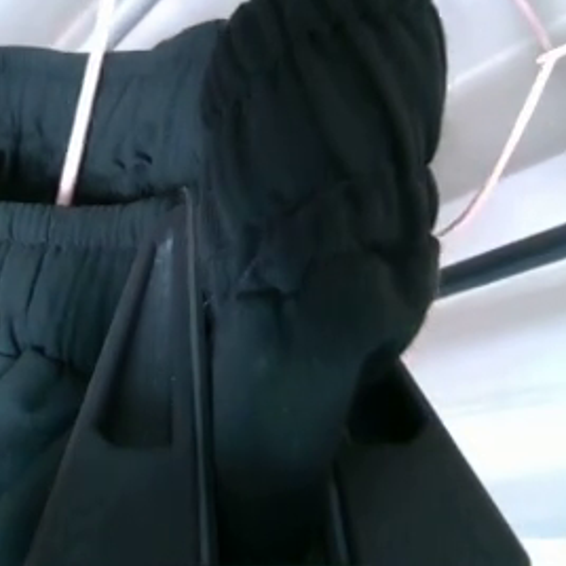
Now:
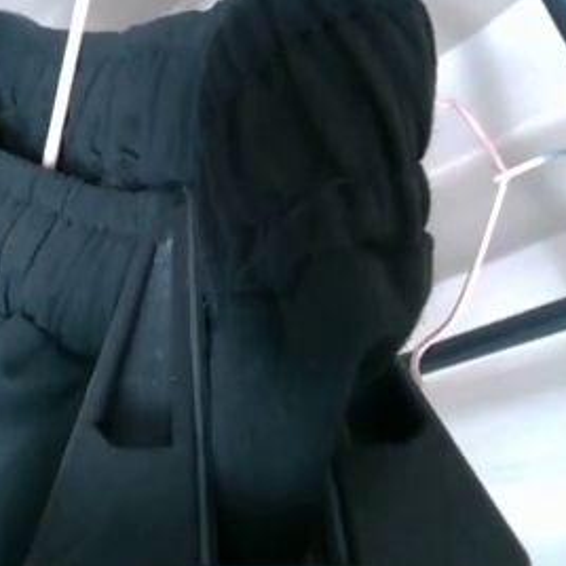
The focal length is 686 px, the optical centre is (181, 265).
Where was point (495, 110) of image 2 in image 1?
out of view
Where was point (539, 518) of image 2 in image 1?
out of view
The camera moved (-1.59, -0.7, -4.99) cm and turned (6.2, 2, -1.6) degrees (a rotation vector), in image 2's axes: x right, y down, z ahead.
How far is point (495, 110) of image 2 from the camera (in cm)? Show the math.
In image 1: out of view, so can't triangulate
Depth by eye: about 63.3 cm
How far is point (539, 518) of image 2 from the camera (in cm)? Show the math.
In image 1: out of view, so can't triangulate
Depth by eye: about 72.8 cm
